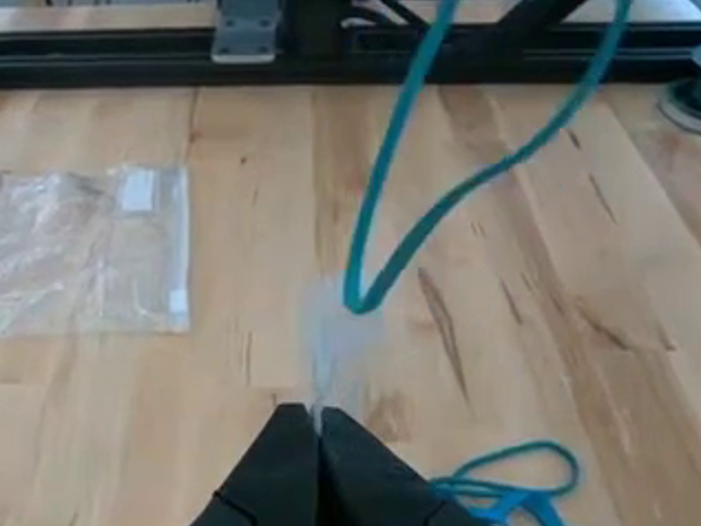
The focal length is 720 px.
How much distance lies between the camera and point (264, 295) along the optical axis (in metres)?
0.390

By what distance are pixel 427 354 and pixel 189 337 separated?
121mm

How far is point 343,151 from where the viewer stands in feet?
1.677

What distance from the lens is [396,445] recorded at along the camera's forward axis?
319mm

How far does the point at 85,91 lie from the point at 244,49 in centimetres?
13.3

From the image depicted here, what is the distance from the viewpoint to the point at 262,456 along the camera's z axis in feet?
0.273

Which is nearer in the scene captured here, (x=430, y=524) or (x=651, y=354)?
(x=430, y=524)

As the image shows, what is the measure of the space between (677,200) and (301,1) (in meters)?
0.298

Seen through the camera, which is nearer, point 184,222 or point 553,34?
point 184,222

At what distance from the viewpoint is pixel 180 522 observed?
279 mm

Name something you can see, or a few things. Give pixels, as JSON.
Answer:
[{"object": "teal rubber band", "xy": [425, 224]}]

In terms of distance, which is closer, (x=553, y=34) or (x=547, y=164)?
(x=547, y=164)

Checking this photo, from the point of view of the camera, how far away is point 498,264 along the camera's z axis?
0.424m

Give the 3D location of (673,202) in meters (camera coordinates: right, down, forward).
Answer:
(0.197, -0.036, 0.480)

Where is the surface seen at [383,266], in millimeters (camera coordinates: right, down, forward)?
(17, 3, 415)

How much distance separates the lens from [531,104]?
1.889ft

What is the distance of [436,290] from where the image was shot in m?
0.402

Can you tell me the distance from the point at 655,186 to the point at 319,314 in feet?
0.816
